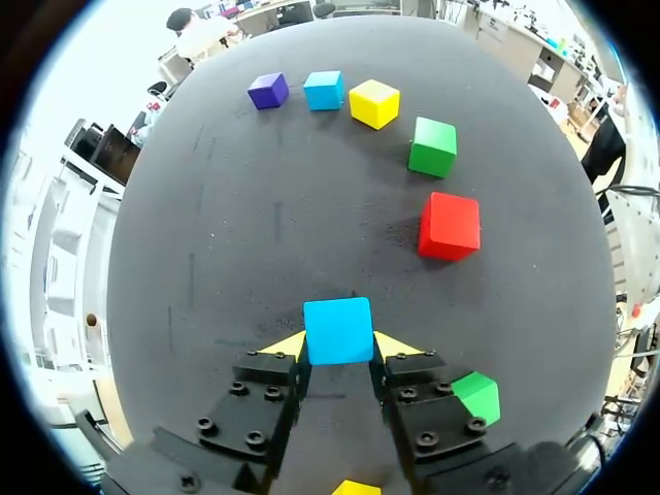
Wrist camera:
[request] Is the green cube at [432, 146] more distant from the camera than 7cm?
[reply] Yes.
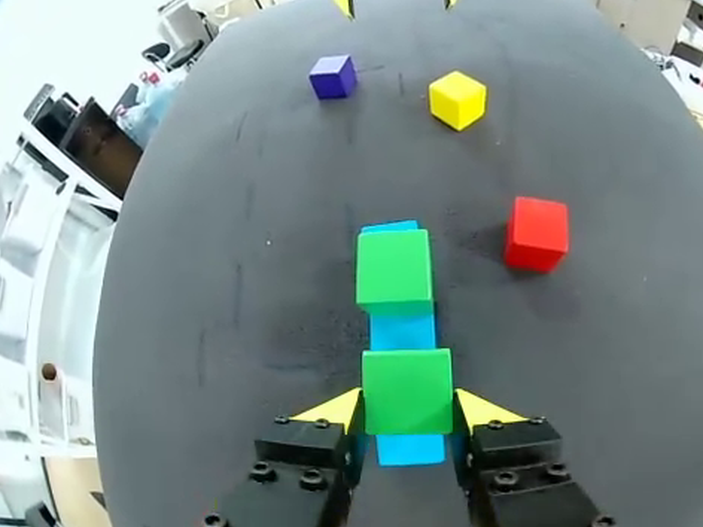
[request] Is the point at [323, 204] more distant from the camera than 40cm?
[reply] No.
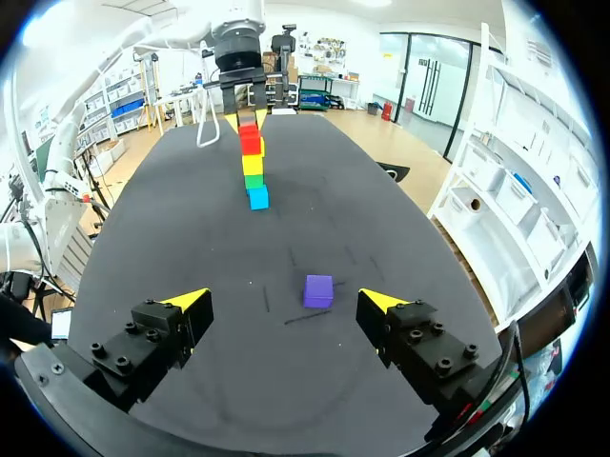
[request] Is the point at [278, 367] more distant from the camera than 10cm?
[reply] Yes.
